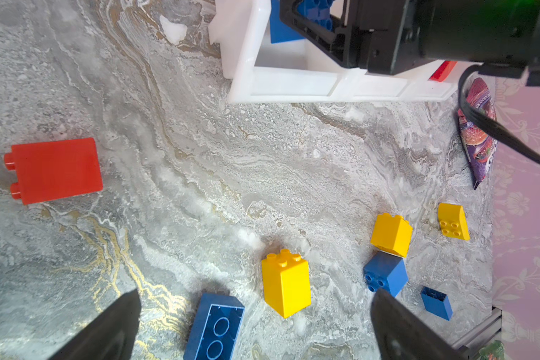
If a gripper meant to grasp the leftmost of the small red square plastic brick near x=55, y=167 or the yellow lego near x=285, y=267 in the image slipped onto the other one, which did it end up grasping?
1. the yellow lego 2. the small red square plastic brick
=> 1
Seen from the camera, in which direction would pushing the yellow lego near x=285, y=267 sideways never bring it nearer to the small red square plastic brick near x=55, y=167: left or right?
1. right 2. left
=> 1
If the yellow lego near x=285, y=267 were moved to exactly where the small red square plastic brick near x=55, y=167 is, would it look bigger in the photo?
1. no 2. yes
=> 2
